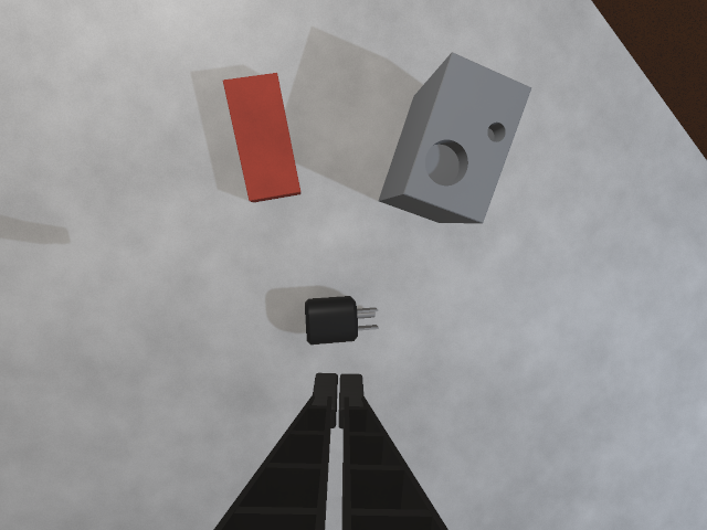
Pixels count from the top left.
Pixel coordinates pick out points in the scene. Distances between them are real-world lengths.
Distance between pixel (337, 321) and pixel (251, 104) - 15.0cm
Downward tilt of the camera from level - 80 degrees
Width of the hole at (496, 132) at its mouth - 1.1cm
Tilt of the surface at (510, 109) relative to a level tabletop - 0 degrees
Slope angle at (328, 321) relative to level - 2 degrees
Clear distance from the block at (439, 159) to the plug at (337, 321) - 7.2cm
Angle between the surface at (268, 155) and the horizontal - 0 degrees
